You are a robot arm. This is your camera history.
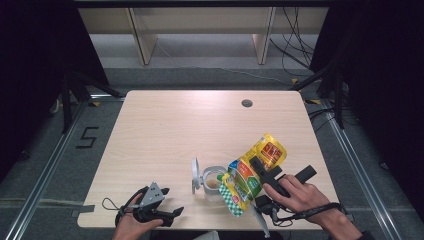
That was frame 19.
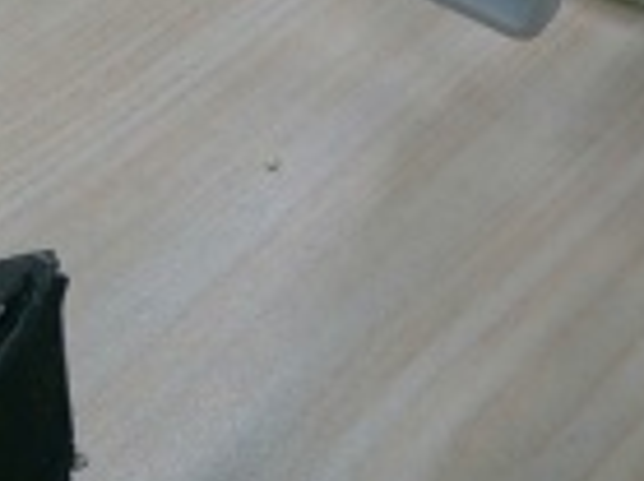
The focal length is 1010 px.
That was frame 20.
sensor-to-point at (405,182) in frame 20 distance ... 15cm
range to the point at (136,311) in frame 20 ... 14cm
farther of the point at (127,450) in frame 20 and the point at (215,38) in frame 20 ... the point at (215,38) in frame 20
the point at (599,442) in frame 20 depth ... 13cm
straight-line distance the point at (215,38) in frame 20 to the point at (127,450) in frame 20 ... 7cm
